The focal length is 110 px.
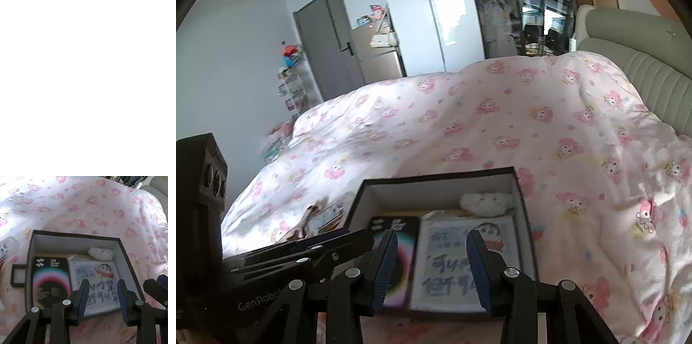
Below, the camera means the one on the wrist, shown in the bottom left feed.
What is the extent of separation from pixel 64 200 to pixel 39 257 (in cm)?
45.9

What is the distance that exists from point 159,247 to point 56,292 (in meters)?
0.566

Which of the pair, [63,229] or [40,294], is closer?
[40,294]

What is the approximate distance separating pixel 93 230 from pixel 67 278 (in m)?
0.298

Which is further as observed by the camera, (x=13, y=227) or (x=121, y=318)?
(x=13, y=227)

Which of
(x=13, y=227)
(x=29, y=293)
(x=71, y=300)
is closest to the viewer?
(x=71, y=300)

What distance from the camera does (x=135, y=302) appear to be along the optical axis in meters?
0.075

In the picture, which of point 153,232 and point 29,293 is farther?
point 153,232

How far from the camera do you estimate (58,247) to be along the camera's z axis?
1.137 feet

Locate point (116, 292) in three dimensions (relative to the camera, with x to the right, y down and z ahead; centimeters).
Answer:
(10.3, 10.5, 32.5)

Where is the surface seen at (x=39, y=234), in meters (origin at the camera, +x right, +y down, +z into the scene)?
(-0.132, -0.073, 0.291)

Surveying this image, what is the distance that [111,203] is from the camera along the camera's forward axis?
2.239ft

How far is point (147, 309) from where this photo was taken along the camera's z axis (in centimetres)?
6.3

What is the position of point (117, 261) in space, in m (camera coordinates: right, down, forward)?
(0.124, 0.005, 0.383)

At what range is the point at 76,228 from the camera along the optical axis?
1.577 ft

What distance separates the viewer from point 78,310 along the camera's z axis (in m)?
0.076

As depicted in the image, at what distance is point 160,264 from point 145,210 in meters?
0.482

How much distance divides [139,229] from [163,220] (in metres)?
0.327

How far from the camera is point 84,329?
0.844 ft

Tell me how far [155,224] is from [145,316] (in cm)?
80.9

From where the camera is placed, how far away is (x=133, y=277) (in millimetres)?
299

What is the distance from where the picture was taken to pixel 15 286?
0.266 m

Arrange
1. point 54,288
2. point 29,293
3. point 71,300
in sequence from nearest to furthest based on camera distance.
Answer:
point 71,300
point 29,293
point 54,288
